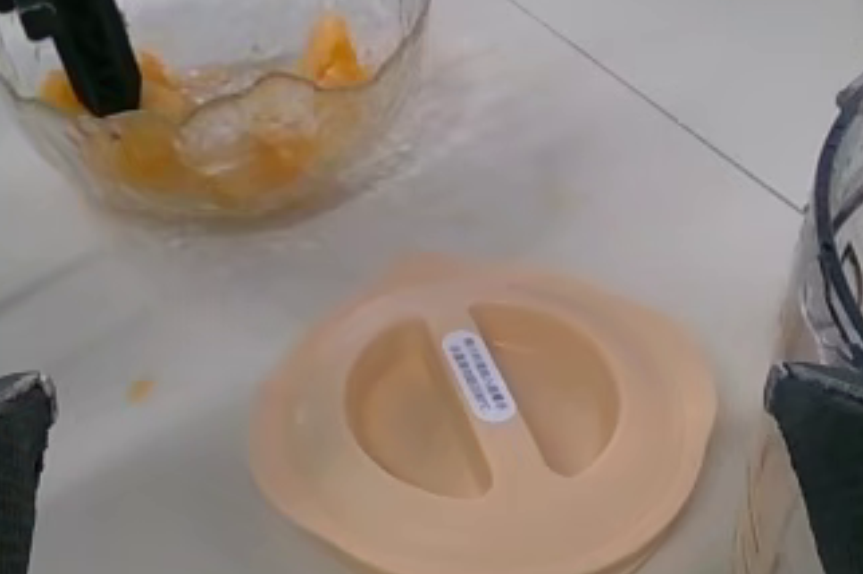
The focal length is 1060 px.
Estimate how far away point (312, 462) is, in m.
0.31
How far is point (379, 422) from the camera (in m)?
0.32
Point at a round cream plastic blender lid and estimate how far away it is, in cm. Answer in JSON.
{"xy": [486, 430], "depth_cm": 30.0}
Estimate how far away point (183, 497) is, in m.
0.33
